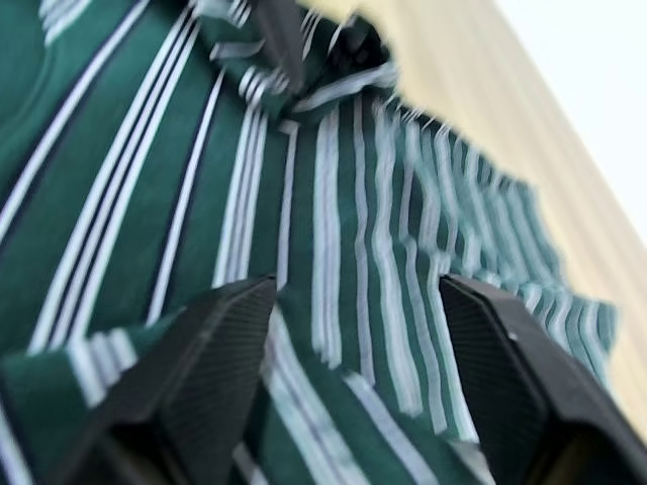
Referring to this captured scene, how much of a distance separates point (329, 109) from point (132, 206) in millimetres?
124

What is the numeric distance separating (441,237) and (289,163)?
4.28 inches

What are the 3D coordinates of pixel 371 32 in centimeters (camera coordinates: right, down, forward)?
(2.6, -13.6, 18.3)

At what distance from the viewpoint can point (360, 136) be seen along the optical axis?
19.7 centimetres

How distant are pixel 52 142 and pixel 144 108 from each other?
3.6 cm

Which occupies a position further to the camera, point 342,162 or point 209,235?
point 342,162

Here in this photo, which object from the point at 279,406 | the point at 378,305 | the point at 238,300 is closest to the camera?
the point at 238,300

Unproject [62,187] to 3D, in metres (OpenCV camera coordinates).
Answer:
(-0.086, -0.024, 0.099)

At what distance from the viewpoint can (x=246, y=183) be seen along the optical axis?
13.7 cm

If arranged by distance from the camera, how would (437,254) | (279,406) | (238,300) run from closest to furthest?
(238,300), (279,406), (437,254)

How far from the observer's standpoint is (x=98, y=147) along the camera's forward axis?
0.359ft

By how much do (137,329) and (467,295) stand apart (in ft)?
0.31

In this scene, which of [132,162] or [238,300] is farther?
[132,162]

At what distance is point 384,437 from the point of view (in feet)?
0.37

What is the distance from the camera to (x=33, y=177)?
0.10 m

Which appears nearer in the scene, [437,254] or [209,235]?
[209,235]

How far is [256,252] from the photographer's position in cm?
12.6

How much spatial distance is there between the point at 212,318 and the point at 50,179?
8.2 cm

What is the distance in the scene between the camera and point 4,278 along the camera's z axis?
83mm

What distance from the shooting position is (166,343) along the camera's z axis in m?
0.06

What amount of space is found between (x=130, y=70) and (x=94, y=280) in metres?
0.09

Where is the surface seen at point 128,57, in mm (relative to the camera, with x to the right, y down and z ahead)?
(-83, -84, 126)

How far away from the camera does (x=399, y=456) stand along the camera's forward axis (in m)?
0.11
